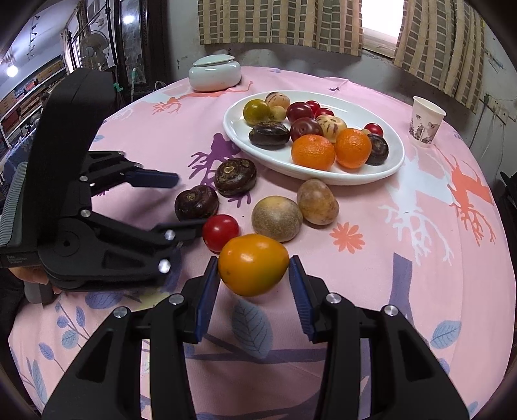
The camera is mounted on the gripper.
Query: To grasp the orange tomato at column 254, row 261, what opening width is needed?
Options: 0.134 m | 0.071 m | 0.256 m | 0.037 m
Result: 0.037 m
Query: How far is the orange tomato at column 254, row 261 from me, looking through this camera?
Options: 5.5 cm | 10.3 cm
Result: 10.3 cm
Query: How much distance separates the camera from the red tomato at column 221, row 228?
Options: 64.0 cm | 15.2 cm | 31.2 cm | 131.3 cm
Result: 15.2 cm
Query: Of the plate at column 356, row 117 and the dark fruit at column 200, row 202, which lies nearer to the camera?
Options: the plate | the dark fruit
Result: the dark fruit
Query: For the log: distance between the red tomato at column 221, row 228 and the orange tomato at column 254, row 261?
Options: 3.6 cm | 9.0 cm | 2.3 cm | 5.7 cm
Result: 5.7 cm
